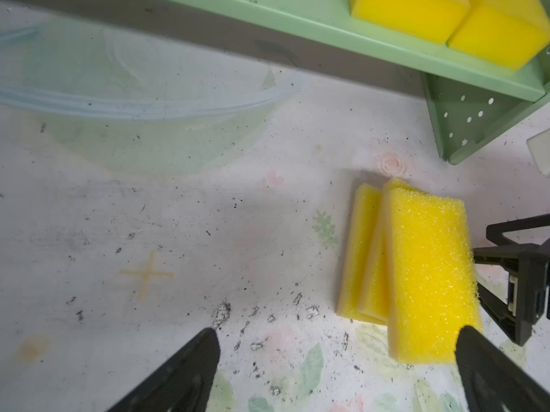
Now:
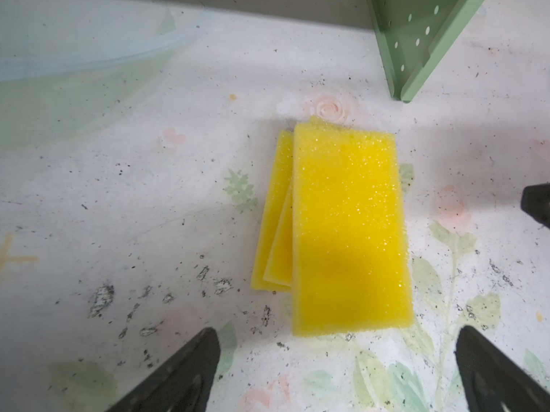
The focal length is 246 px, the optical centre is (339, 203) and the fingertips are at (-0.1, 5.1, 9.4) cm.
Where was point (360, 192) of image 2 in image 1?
[442, 249]
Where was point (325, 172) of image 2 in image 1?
[417, 230]
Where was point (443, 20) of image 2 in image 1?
[500, 114]
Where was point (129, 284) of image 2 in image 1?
[241, 303]
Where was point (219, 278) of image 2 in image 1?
[310, 304]
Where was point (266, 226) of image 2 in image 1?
[356, 265]
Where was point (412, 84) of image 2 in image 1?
[462, 152]
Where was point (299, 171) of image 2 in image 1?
[398, 227]
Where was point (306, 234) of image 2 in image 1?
[406, 279]
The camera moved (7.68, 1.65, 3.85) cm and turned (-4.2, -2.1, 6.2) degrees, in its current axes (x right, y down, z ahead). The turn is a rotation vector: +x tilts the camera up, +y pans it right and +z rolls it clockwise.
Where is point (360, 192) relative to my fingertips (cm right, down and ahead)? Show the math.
Match in image 1: (442, 249)
Lens distortion: small
Without the rotation = (442, 249) rotated by (4.2, 2.1, -6.2) degrees = (455, 219)
Parallax in x = 455 - 360 = 95 px
Pixels from centre = 455 - 339 = 116 px
Depth = (focal length · move right - pixels from centre · move ahead) / parallax = (246 · 7.68 - 116 · 3.85) / 95 = (1889.28 - 446.6) / 95 = 1442.68 / 95 = 15.2 cm
Right of the camera = (x - centre x) · depth / focal length = (360 - 339) · 15.2 / 246 = 1.3 cm
Down from the camera = (y - centre y) · depth / focal length = (192 - 203) · 15.2 / 246 = -0.7 cm
From the fingertips = (right, down, depth) - fingertips = (1.3, -0.7, 15.2) - (-0.1, 5.1, 9.4) = (1.4, -5.8, 5.8) cm
Between the fingers? no
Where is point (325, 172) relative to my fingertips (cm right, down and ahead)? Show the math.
Match in image 1: (417, 230)
Lens distortion: small
Without the rotation = (417, 230) rotated by (4.2, 2.1, -6.2) degrees = (428, 203)
Parallax in x = 428 - 325 = 103 px
Pixels from centre = 428 - 339 = 89 px
Depth = (focal length · move right - pixels from centre · move ahead) / parallax = (246 · 7.68 - 89 · 3.85) / 103 = (1889.28 - 342.65) / 103 = 1546.63 / 103 = 15.0 cm
Right of the camera ≈ -0.9 cm
Down from the camera ≈ -1.7 cm
From the fingertips = (right, down, depth) - fingertips = (-0.9, -1.7, 15.0) - (-0.1, 5.1, 9.4) = (-0.8, -6.8, 5.6) cm
Between the fingers? no
